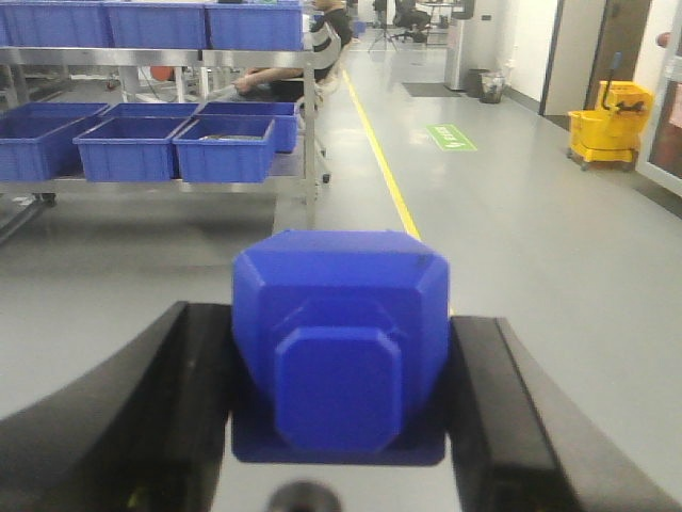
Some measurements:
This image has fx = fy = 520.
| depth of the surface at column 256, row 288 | 9 centimetres |
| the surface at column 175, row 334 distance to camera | 10 centimetres |
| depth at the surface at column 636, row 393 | 154 centimetres |
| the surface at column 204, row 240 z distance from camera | 238 centimetres |
